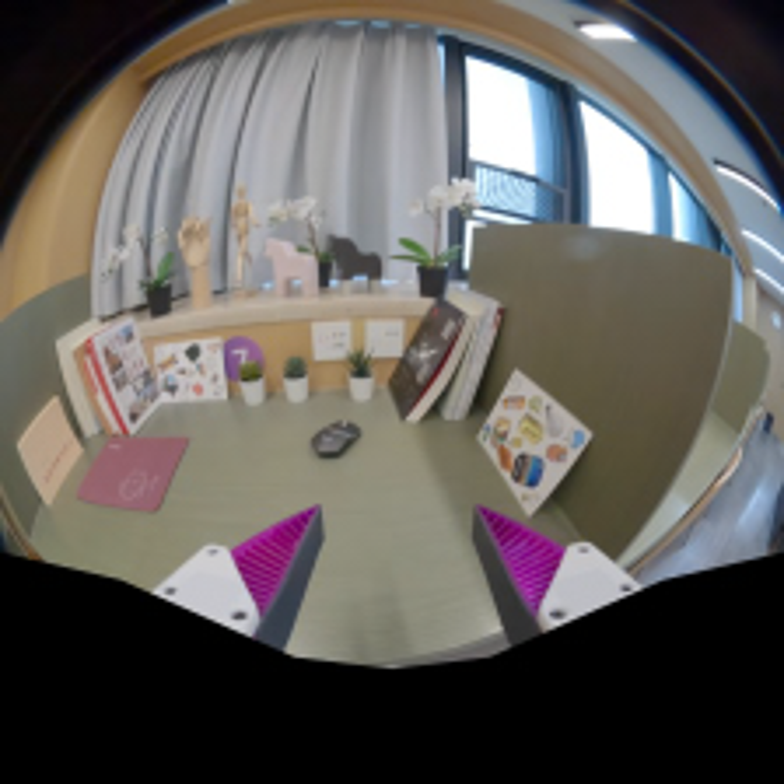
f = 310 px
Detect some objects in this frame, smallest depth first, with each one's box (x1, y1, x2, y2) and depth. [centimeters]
book: [476, 371, 592, 514]; 42.8 cm
black computer mouse: [312, 420, 360, 458]; 50.8 cm
book: [438, 290, 500, 420]; 54.2 cm
wooden mannequin figure: [178, 217, 214, 308]; 55.8 cm
book: [388, 298, 466, 420]; 62.0 cm
book: [154, 336, 228, 402]; 63.3 cm
small potted succulent: [238, 360, 266, 406]; 63.5 cm
white orchid pot: [242, 378, 266, 406]; 63.9 cm
purple round sign: [224, 336, 262, 382]; 64.9 cm
wooden mannequin figure: [231, 186, 259, 287]; 64.9 cm
small potted succulent: [284, 357, 308, 402]; 65.4 cm
white orchid pot: [284, 374, 308, 402]; 65.7 cm
pink horse figurine: [266, 238, 318, 298]; 66.2 cm
small potted succulent: [346, 346, 374, 402]; 66.9 cm
white orchid pot: [350, 374, 374, 402]; 67.2 cm
black horse figurine: [329, 234, 382, 290]; 68.5 cm

